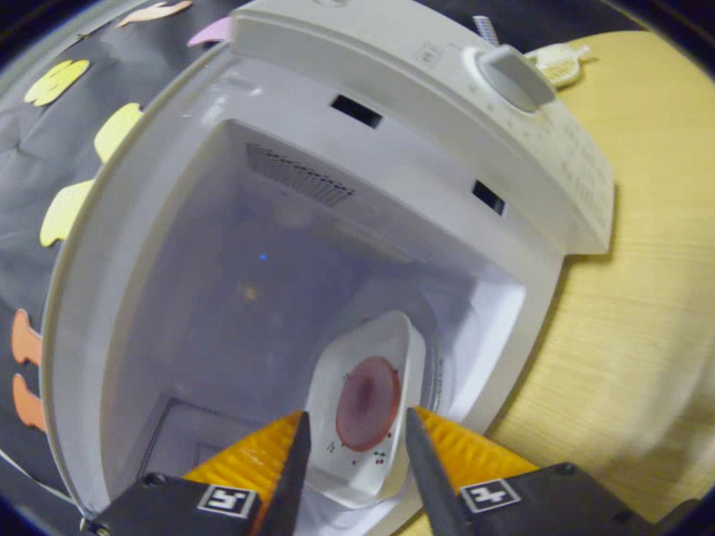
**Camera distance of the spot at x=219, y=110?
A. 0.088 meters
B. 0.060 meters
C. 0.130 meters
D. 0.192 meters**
A. 0.088 meters

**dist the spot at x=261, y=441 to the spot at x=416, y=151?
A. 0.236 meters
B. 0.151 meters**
B. 0.151 meters

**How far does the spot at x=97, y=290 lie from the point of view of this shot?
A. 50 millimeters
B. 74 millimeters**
B. 74 millimeters

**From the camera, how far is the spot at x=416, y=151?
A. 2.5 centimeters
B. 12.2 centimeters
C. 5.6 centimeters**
B. 12.2 centimeters

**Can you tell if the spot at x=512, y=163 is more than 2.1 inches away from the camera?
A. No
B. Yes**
B. Yes

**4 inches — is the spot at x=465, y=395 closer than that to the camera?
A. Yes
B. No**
B. No

